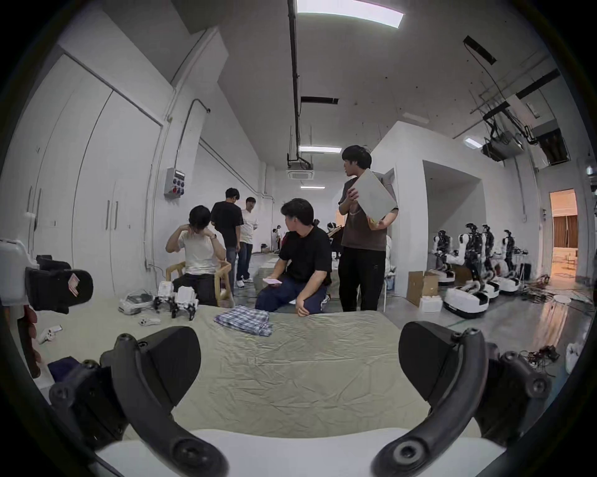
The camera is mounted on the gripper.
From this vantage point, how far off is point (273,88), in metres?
3.975m.

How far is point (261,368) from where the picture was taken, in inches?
20.8in.

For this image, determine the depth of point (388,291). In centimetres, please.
286.2cm.

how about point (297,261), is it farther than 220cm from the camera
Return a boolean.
False

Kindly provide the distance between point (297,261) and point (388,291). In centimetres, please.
234.1cm.

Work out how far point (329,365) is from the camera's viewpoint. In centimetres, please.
55.5cm.

